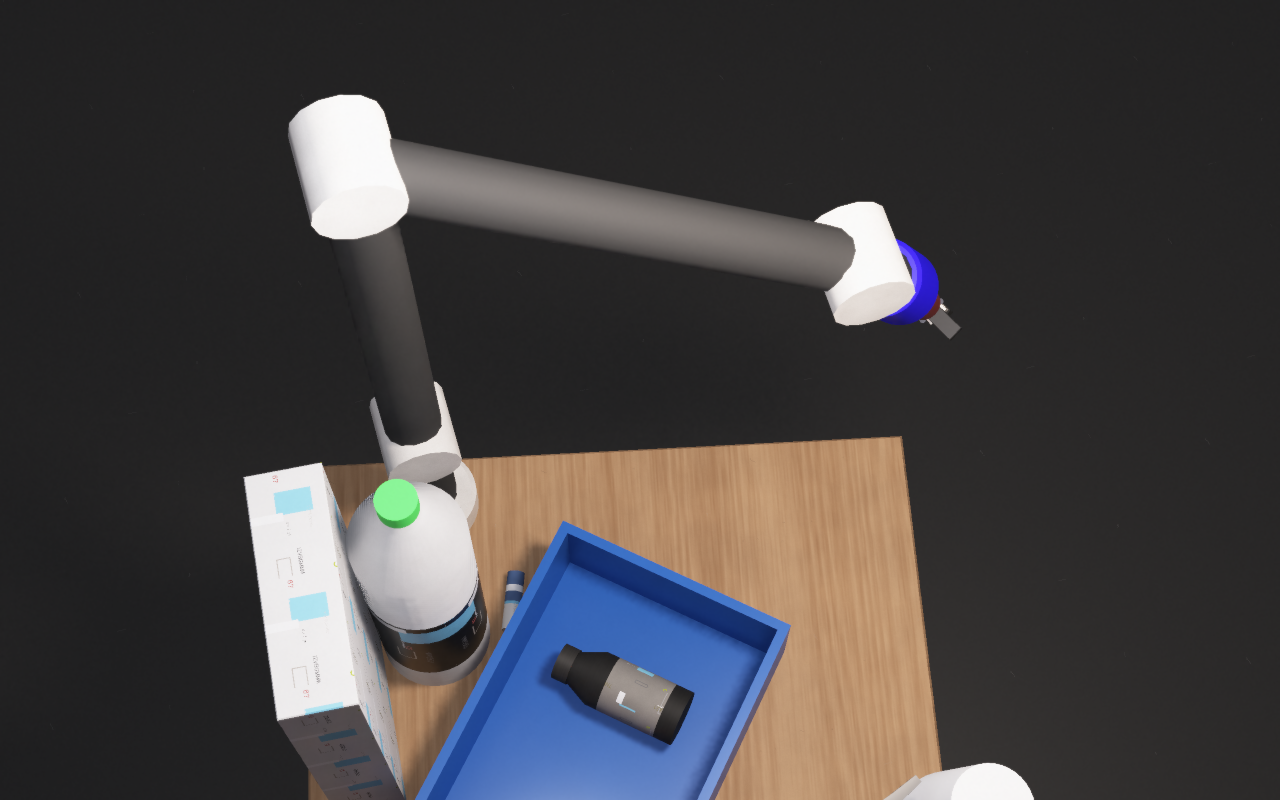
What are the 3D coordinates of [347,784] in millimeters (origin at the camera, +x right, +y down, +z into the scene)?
(-217, 285, 1459)

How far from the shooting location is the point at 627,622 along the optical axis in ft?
5.303

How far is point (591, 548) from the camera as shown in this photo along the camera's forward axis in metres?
1.578

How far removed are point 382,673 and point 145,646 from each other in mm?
802

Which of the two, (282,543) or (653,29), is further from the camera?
(653,29)

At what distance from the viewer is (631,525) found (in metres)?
1.654

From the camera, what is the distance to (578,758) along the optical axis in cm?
157.1

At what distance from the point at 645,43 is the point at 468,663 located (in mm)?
1239

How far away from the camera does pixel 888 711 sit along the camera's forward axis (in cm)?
159.1

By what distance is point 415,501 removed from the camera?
1.329 m

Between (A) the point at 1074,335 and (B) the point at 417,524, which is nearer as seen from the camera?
(B) the point at 417,524

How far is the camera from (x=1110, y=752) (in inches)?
87.51

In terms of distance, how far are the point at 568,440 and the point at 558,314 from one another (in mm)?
170

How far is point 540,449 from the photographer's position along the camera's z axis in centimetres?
236.7

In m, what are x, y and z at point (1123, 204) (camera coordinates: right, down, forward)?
(0.617, -0.249, 2.507)

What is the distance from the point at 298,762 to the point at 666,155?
35.22 inches

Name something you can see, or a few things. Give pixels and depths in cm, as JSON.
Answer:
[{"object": "battery", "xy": [512, 595], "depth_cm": 161.3}]
